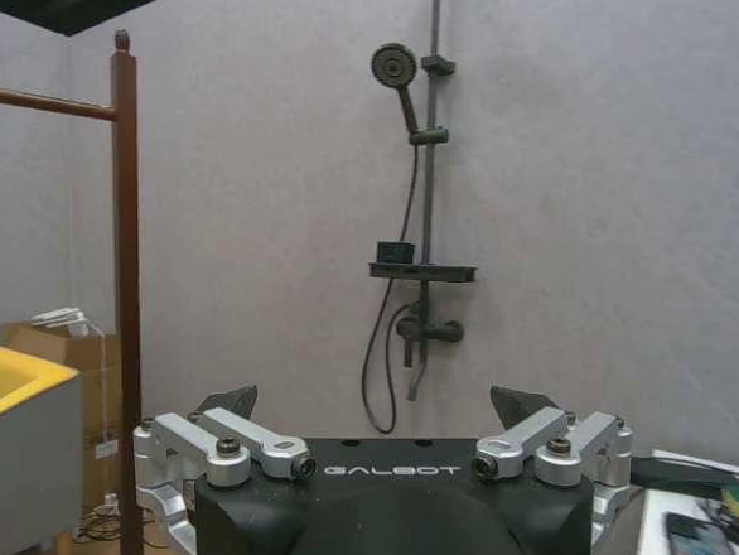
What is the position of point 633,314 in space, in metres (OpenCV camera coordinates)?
(0.595, 0.084, 1.135)

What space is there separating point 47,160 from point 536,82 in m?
2.115

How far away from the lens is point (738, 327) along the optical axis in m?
1.036

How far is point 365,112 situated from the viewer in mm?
1498

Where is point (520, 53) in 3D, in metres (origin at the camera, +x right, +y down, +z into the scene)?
(0.375, -0.558, 1.252)

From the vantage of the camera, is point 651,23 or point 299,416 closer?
point 651,23

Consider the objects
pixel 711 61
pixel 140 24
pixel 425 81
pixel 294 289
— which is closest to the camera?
pixel 711 61

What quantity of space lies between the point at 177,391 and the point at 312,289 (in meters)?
0.855

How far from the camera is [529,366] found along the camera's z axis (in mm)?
1262

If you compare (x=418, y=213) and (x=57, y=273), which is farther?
(x=57, y=273)

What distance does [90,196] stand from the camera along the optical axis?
2.272m

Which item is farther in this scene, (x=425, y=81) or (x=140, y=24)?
(x=140, y=24)

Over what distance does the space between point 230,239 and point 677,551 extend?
156.1 centimetres

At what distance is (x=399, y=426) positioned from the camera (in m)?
1.467

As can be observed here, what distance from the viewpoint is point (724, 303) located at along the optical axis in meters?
1.046

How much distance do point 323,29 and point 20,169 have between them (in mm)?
1494

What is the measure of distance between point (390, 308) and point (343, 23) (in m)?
0.888

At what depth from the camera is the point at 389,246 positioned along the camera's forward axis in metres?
1.334

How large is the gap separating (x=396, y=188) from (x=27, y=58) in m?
1.916

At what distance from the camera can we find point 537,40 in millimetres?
1228

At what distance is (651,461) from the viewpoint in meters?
0.956

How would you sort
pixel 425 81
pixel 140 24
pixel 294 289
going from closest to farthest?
1. pixel 425 81
2. pixel 294 289
3. pixel 140 24

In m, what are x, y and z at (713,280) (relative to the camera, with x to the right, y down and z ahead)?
(0.717, 0.007, 1.056)
